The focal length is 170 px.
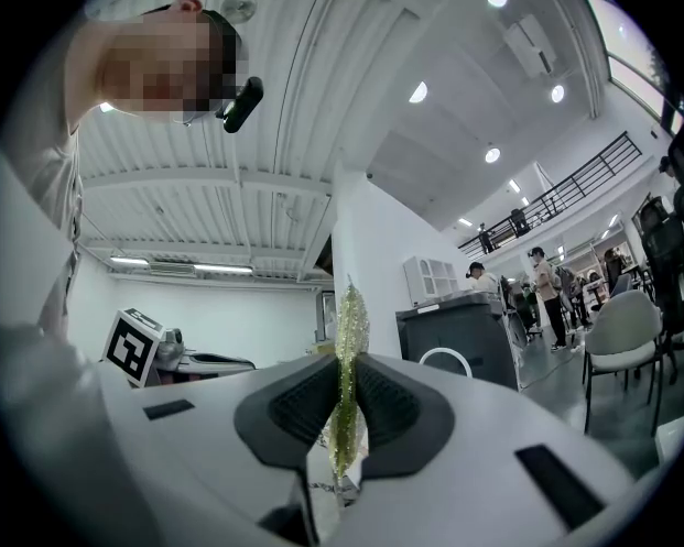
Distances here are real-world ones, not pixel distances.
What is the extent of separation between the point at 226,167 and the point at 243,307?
3459 mm

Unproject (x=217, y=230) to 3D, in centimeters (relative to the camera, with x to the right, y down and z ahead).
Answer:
(-216.3, -74.4, 247.7)

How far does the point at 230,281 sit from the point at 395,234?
13.373 feet

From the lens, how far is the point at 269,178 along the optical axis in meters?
1.60

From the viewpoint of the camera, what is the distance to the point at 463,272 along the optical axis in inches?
114.28

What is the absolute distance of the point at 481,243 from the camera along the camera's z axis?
4.56 m

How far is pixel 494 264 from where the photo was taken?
4038 mm

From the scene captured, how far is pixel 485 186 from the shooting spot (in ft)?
13.54

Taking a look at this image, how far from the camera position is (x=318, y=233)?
2414 millimetres

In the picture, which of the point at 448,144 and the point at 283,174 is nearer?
the point at 283,174

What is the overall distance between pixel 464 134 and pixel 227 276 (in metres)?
7.29

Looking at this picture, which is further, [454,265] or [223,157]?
[454,265]

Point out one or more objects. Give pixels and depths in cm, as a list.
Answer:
- scrubber (348, 356): 10.4 cm

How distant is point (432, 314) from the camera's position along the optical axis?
0.82 metres

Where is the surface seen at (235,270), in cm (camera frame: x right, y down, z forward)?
(-215.5, -6.6, 305.0)

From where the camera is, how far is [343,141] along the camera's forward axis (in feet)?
4.51

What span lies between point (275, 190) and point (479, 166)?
580.1cm

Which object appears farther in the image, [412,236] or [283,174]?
[412,236]
